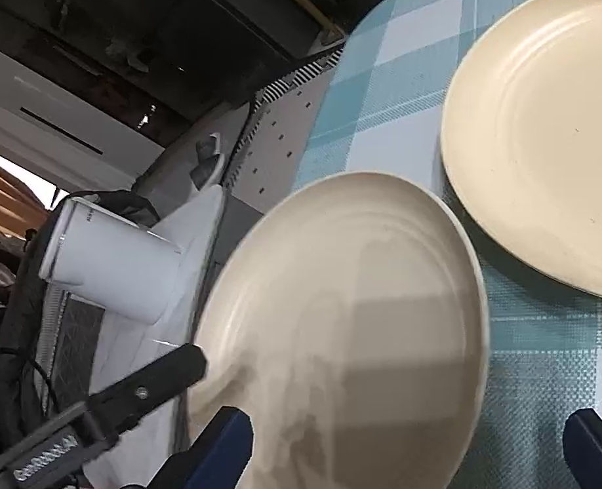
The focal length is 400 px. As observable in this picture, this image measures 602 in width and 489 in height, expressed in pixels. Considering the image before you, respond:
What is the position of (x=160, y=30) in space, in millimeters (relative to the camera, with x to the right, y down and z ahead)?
(-687, -964, 1567)

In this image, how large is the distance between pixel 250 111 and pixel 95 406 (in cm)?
178.5

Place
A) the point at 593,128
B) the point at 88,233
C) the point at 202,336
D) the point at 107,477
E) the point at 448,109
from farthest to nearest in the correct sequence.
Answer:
the point at 107,477 → the point at 88,233 → the point at 202,336 → the point at 448,109 → the point at 593,128

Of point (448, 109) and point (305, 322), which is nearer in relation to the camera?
point (448, 109)

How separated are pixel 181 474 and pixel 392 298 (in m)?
0.130

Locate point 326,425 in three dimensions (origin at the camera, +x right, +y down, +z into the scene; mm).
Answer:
(10, 85, 178)

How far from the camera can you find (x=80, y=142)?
2495 millimetres

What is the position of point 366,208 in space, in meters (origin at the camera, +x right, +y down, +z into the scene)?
(0.034, -0.019, 0.211)

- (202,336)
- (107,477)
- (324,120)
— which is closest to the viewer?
(202,336)

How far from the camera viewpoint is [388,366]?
0.167 meters

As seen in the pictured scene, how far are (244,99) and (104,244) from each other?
5.038ft

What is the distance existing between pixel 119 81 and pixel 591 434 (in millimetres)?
2445

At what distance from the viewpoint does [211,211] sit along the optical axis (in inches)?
24.61

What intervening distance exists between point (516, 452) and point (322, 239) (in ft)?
0.497

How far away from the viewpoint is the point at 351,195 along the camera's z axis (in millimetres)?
215

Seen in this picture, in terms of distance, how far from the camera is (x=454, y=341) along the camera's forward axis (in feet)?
0.484

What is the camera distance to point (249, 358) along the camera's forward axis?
23.6cm

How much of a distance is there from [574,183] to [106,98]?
2.565 m

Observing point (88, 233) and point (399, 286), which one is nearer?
point (399, 286)

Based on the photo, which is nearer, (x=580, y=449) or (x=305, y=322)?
(x=580, y=449)

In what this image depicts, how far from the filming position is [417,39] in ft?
0.892

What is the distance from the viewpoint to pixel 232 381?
0.769 ft

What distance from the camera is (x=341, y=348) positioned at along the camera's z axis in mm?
192
